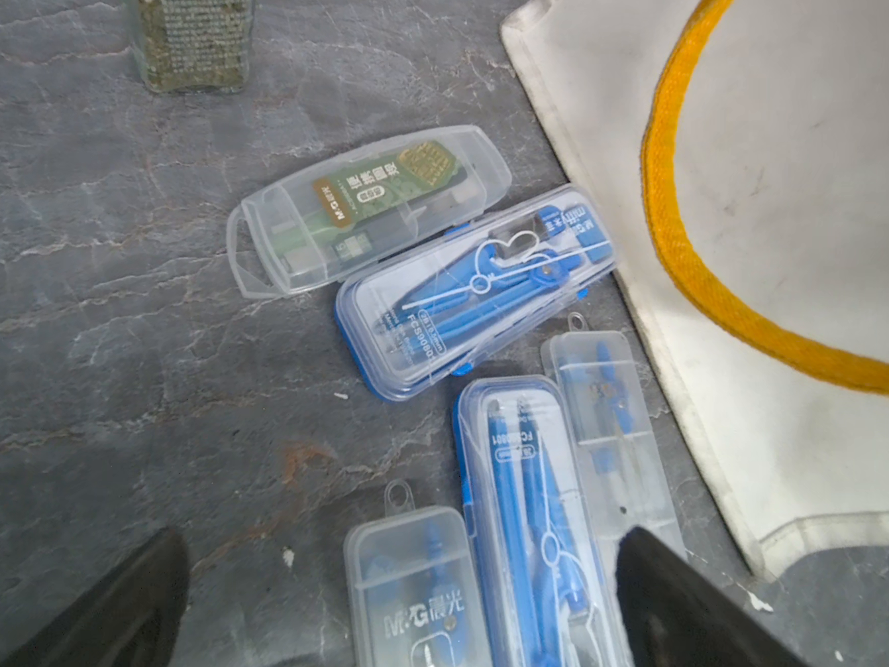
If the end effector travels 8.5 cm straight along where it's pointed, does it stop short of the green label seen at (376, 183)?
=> Yep.
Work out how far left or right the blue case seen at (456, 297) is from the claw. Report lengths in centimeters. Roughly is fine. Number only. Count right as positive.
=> +2
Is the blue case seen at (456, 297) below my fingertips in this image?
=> Nope.
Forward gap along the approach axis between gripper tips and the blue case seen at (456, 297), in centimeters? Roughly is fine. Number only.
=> 11
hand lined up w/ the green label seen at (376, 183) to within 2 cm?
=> Nope.
